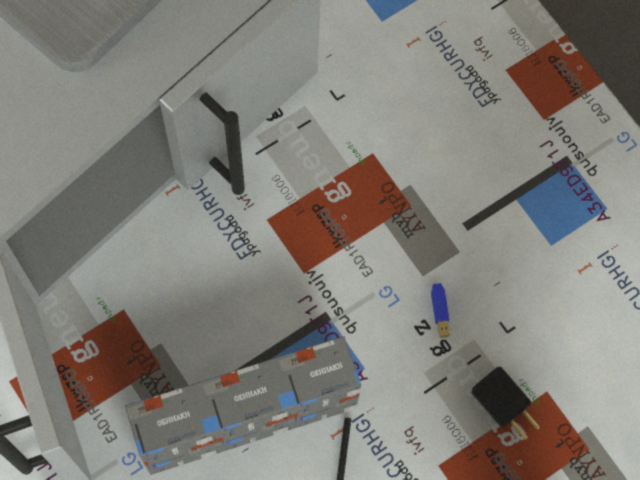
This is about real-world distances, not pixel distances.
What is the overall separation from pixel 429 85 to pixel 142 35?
284 millimetres

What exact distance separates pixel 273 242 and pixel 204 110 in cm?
14.8

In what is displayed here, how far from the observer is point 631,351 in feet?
3.860

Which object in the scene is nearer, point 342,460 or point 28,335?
point 28,335

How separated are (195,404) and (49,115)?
234mm

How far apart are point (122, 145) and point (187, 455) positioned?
26.8cm

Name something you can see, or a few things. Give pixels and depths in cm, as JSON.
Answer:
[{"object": "plug", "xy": [440, 309], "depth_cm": 117.4}]

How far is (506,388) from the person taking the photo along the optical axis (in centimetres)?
114.5

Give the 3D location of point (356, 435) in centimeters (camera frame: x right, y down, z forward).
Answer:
(2.9, 15.4, 115.2)

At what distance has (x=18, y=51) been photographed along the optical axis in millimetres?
1065

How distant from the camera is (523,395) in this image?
1145 mm

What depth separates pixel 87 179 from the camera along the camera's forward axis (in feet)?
3.939

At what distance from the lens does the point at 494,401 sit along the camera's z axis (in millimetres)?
1142

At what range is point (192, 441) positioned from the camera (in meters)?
1.068

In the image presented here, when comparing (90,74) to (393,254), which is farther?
(393,254)

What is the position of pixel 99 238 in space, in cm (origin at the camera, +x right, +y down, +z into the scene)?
(-17.8, -0.1, 118.5)

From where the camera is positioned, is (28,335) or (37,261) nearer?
(28,335)

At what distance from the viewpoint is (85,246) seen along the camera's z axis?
1.183m
